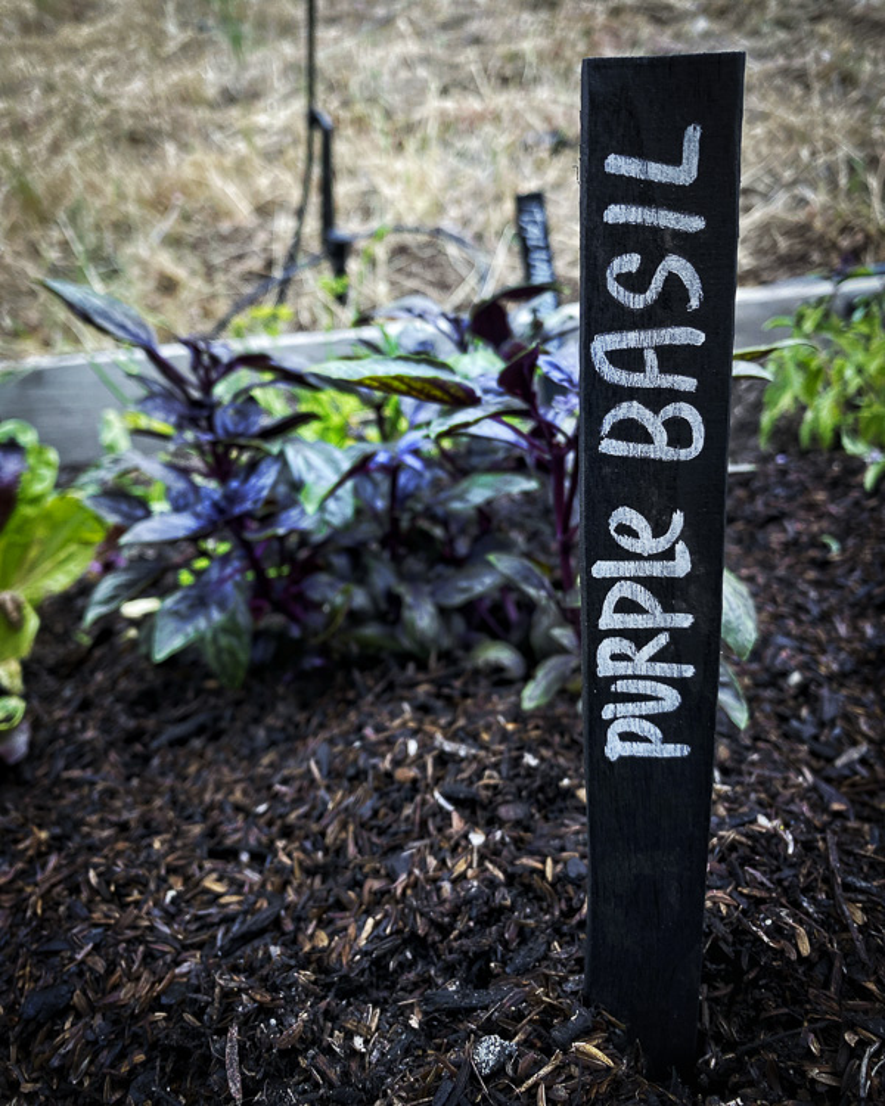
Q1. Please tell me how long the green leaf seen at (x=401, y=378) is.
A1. Around 0.065m long.

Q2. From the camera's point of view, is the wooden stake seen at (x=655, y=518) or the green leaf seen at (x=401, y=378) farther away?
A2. My answer is the green leaf.

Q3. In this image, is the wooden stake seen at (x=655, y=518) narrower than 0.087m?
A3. yes

